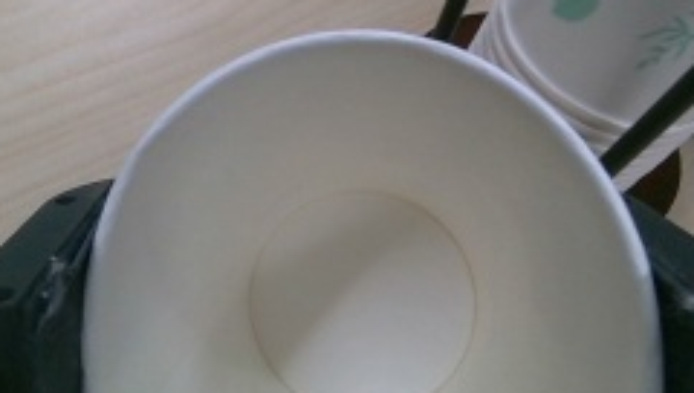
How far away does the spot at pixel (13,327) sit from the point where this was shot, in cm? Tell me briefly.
Measured from the camera, the spot at pixel (13,327) is 6.2 centimetres away.
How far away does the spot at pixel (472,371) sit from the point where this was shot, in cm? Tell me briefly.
Measured from the camera, the spot at pixel (472,371) is 10.4 centimetres away.
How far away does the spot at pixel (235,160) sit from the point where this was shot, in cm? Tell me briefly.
Measured from the camera, the spot at pixel (235,160) is 9.0 centimetres away.
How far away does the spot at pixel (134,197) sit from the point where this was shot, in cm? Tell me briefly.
Measured from the camera, the spot at pixel (134,197) is 7.8 centimetres away.
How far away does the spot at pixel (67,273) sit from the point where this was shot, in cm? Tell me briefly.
Measured from the camera, the spot at pixel (67,273) is 7.2 centimetres away.
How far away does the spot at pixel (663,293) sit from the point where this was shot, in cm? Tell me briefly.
Measured from the camera, the spot at pixel (663,293) is 7.7 centimetres away.
